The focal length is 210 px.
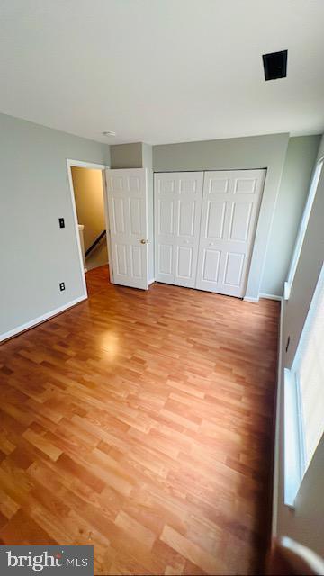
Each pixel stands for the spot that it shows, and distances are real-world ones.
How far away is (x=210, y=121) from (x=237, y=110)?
1.18ft

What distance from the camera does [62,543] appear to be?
1.00 m

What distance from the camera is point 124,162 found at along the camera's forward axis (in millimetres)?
3383

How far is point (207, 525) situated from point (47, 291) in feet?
9.11

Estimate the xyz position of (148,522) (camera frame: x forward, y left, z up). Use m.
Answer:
(1.08, 0.07, -1.20)

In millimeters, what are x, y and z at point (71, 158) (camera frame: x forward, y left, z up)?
(2834, 1211, 1729)

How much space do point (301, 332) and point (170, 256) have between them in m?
2.80

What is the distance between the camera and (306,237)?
2.13m

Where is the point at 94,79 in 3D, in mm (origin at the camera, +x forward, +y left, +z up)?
(1455, 461, 1432)

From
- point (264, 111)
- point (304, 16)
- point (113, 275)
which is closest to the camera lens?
point (304, 16)

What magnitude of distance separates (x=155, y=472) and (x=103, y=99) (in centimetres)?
275

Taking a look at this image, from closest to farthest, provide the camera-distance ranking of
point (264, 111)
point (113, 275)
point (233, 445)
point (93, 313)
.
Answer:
point (233, 445) < point (264, 111) < point (93, 313) < point (113, 275)

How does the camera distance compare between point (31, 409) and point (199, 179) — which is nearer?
point (31, 409)

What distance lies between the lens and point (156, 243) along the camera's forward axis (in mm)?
3984

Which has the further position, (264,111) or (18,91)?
(264,111)

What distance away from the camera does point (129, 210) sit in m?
3.49

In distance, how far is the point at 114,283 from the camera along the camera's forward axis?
4.13 meters

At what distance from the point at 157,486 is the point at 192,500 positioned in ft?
0.65

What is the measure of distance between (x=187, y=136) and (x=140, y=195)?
1.02m

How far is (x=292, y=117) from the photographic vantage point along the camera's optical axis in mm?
2086

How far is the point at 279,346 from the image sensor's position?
2.38 meters

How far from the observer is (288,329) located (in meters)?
2.04

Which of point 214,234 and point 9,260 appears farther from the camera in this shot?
point 214,234
